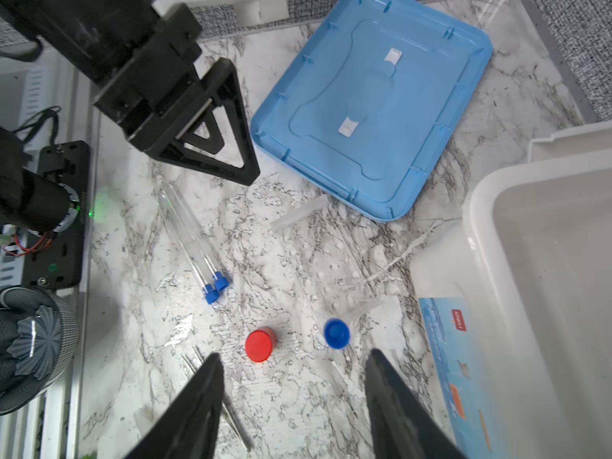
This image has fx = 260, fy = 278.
From the camera's point of view, which way should the gripper move to get away from the blue lid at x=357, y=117, left or right?
Left
To make space for a caption beside the blue lid, away from the red-capped vial, should the image be padded on the left or right edge?
Right
When handing tools across in bottom-to-top image order, which of the red-capped vial or the blue lid passes over first?
The red-capped vial
